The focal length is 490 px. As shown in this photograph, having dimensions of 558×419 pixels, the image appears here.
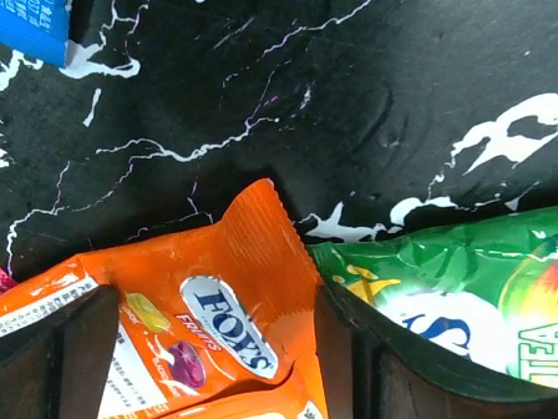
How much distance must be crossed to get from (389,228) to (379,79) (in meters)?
0.045

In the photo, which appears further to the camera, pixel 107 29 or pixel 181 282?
pixel 181 282

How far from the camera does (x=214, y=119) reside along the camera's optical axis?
4.77 inches

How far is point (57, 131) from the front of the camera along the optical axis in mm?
123

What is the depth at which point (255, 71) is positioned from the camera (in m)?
0.114

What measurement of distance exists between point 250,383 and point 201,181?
0.068 m

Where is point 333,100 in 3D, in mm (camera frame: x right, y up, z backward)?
(13, 25, -118)

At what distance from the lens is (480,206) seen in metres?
0.137

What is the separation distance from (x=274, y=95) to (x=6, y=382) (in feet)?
0.268

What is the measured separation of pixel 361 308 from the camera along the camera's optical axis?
0.118m

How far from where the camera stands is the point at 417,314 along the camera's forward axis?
5.82 inches

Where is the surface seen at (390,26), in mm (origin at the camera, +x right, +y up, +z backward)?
(23, 39, -108)

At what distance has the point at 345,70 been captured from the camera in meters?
0.114

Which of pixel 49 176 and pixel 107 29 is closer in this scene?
pixel 107 29

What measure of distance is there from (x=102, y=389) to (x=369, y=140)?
94 mm

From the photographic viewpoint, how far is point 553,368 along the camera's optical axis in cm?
14.6

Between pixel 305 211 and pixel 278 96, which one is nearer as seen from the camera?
pixel 278 96

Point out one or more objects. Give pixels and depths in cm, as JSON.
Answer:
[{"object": "green packet", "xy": [505, 296], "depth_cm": 13.6}]
